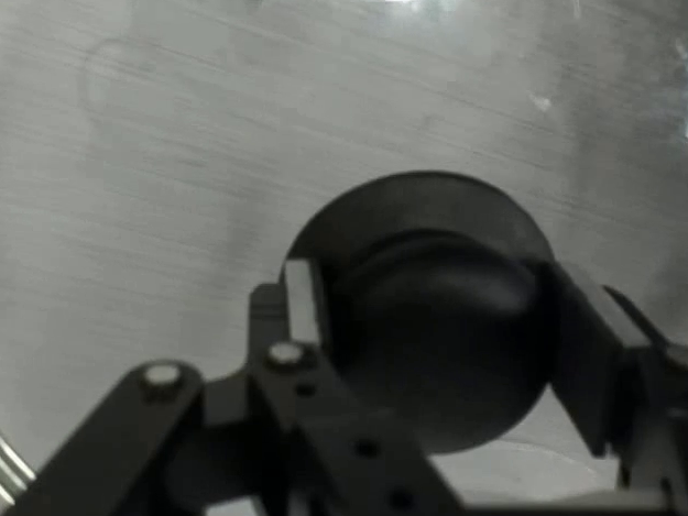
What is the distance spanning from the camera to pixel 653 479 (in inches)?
4.53

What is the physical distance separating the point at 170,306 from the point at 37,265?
5.9cm

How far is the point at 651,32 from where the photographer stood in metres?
0.333

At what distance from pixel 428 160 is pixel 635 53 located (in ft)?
0.306

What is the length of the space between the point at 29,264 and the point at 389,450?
26.9 cm

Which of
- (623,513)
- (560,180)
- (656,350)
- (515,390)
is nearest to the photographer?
(623,513)

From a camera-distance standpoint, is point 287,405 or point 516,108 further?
point 516,108

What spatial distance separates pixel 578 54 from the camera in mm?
332

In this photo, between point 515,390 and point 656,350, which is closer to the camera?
point 656,350

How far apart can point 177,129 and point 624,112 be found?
18.7 centimetres

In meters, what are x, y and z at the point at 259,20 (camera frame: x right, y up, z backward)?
(-0.032, 0.090, -0.299)

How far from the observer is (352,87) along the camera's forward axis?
320mm

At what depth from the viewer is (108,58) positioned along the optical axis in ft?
0.967

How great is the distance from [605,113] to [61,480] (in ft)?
0.992

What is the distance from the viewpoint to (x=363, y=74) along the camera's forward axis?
0.318 metres

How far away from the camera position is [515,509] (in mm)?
101

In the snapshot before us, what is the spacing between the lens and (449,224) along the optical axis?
15.9 centimetres

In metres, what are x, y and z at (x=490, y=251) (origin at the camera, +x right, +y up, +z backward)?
(0.027, 0.001, -0.156)

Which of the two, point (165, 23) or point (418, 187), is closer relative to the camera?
point (418, 187)

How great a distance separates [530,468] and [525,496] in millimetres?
18

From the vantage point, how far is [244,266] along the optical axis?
1.147 ft

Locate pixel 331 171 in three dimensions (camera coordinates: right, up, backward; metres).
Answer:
(-0.005, 0.036, -0.335)

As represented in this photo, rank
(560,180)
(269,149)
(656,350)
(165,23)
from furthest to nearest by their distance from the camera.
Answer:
(560,180) → (269,149) → (165,23) → (656,350)
